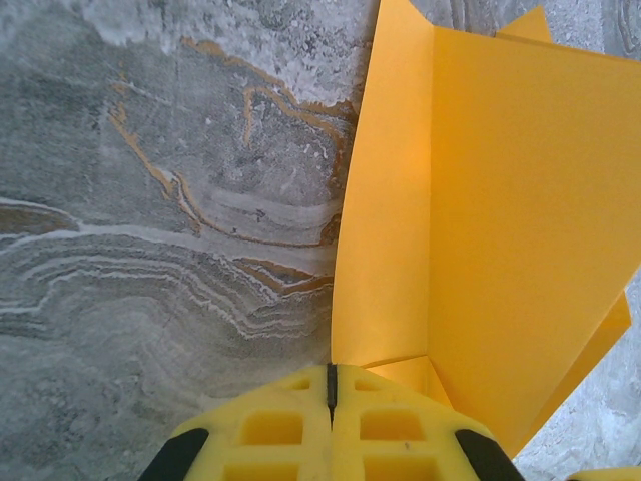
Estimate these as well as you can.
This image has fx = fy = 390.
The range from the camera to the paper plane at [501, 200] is 10.3 cm.
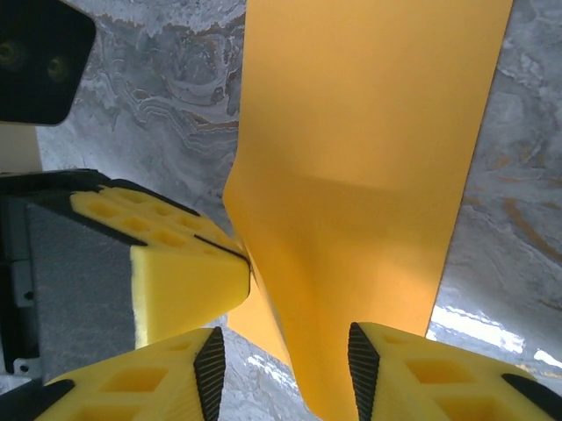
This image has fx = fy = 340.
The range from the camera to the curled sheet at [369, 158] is 11.8 cm.
